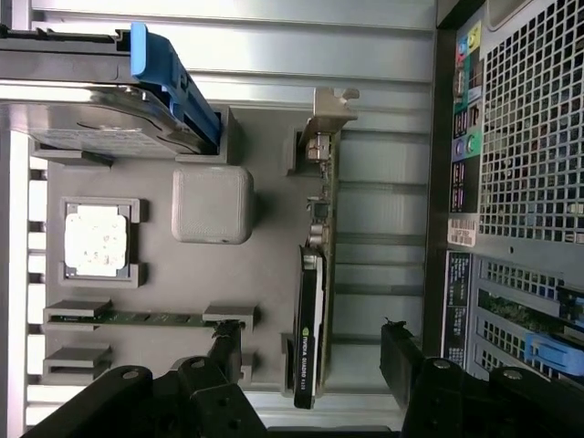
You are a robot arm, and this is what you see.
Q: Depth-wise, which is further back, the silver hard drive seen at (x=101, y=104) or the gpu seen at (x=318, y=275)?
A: gpu
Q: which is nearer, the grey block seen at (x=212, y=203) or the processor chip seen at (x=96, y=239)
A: grey block
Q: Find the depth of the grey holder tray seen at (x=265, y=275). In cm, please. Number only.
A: 27.2
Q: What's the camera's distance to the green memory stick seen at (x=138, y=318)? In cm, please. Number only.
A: 25.7
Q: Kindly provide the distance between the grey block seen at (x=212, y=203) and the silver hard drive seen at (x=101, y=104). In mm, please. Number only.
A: 53
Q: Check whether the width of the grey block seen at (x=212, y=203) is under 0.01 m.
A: No.
